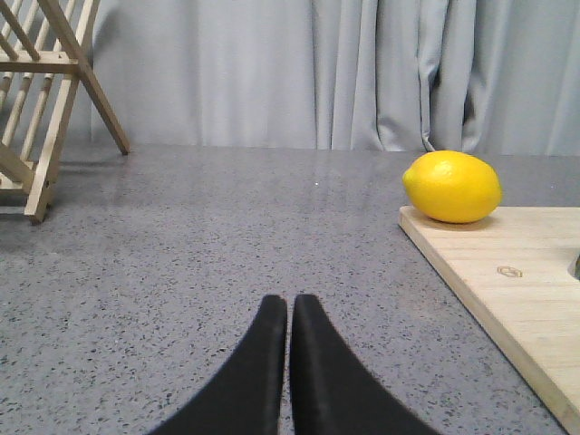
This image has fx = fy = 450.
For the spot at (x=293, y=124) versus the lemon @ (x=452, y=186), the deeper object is the spot at (x=293, y=124).
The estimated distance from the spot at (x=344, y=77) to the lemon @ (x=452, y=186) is 40.3 cm.
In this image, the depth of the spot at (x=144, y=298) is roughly 31.3 cm.
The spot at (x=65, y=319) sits 28.8 cm from the camera.
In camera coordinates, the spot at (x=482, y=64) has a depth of 74.3 cm.
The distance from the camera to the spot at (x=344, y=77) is 73.3 cm.
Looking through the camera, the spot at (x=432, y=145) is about 79.4 cm away.
